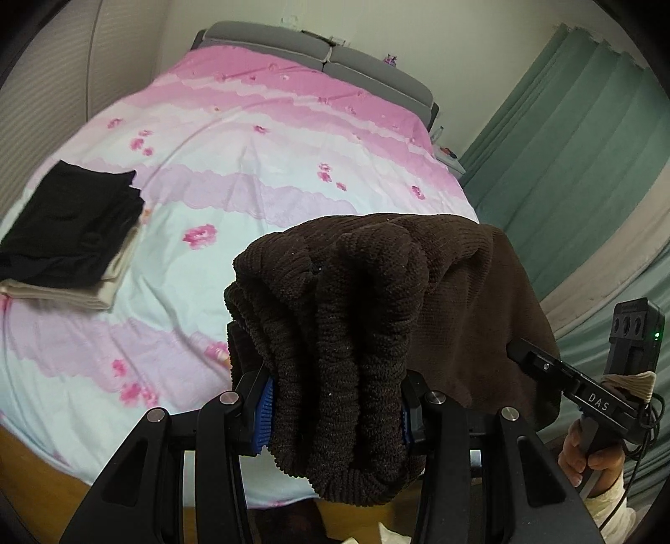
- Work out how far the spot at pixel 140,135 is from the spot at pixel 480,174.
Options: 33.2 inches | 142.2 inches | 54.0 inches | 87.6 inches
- 87.6 inches
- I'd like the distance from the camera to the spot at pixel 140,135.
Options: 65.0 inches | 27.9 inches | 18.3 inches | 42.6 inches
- 18.3 inches
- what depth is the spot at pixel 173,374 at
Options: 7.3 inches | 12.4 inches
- 12.4 inches
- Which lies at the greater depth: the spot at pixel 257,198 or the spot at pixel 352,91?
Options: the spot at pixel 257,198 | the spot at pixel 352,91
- the spot at pixel 352,91
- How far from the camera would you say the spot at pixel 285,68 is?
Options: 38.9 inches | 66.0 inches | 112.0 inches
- 38.9 inches
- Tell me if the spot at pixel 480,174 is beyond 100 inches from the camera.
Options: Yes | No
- No
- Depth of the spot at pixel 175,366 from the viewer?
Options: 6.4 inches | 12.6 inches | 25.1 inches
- 12.6 inches
